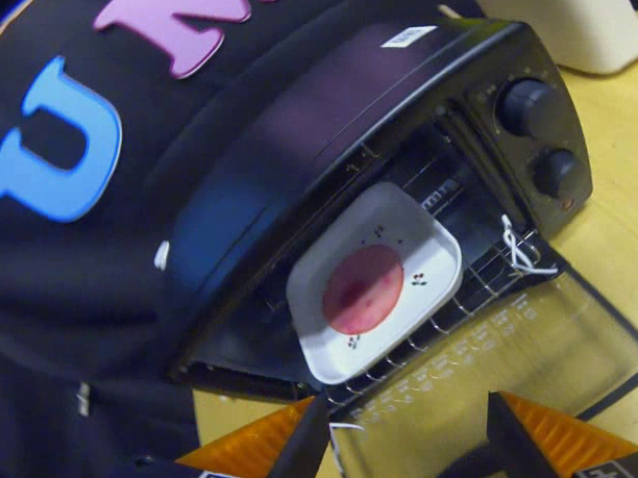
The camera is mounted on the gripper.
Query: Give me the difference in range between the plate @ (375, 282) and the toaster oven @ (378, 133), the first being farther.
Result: about 0.102 m
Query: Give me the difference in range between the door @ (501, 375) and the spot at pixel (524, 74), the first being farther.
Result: about 0.086 m
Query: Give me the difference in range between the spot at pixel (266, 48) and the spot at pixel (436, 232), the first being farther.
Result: about 0.305 m
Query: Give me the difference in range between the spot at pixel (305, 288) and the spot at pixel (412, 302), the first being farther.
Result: about 0.081 m
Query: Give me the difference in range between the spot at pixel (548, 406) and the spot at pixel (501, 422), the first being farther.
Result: about 0.077 m
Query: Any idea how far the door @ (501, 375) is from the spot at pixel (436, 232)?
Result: about 0.143 m
